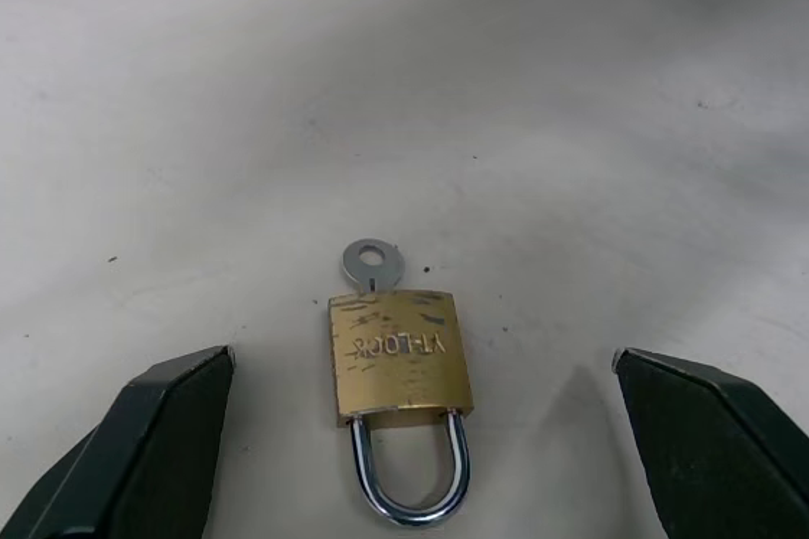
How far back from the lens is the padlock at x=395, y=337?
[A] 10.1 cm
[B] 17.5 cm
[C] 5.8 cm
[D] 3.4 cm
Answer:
A
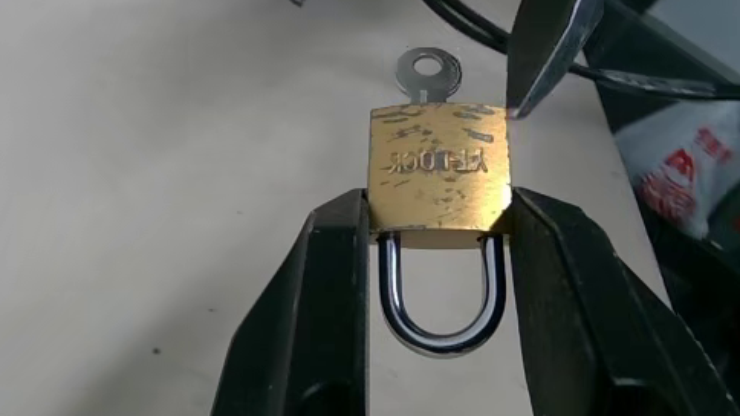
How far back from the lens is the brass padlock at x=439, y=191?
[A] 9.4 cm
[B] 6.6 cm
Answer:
A
